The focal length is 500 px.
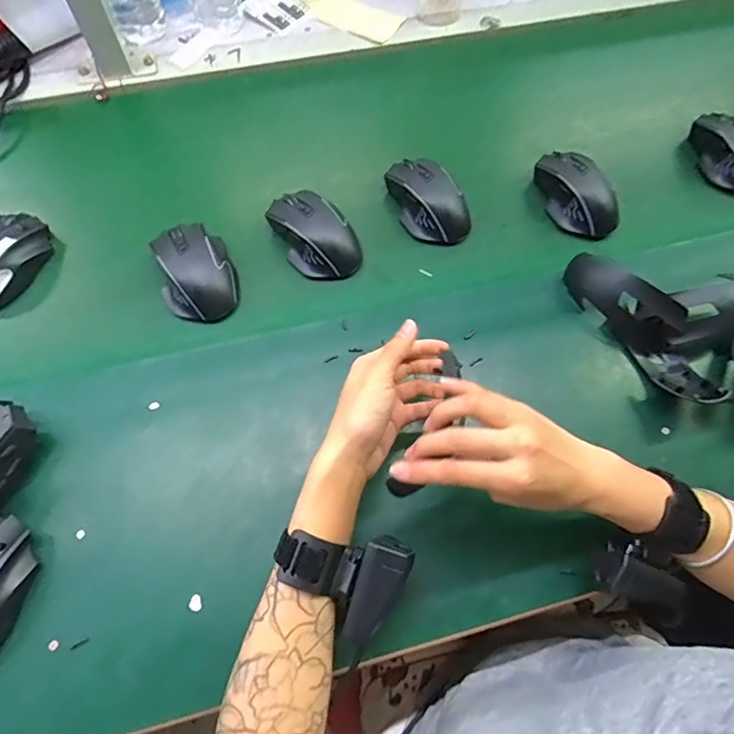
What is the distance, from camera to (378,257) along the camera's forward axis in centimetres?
54.1

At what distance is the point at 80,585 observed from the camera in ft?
1.317

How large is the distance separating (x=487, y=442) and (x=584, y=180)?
367 mm

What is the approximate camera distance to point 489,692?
0.424 meters

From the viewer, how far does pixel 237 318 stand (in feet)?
1.686

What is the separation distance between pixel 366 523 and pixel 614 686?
0.200 meters

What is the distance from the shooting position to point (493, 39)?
26.63 inches

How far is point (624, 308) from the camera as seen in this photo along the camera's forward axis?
0.485 metres

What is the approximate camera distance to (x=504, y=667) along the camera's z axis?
46.1cm

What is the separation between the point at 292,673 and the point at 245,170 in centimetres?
75.4

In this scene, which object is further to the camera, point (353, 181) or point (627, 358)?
point (353, 181)

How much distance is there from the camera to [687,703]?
0.833 feet

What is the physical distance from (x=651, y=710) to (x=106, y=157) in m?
0.896

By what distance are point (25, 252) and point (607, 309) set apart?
1.937ft

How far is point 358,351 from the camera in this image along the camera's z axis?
48.9 centimetres

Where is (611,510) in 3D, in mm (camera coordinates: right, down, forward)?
(176, 104, 364)

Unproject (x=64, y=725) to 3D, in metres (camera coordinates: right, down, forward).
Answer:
(-0.216, 0.256, 0.360)

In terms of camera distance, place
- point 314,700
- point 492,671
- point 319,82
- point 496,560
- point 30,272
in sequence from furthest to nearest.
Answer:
1. point 319,82
2. point 30,272
3. point 492,671
4. point 496,560
5. point 314,700

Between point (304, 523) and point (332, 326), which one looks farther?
point (332, 326)

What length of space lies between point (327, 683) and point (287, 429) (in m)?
0.201

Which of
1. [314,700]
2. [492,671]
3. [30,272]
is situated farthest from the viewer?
[30,272]

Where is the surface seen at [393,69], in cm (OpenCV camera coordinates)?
(3.7, -40.9, 69.4)
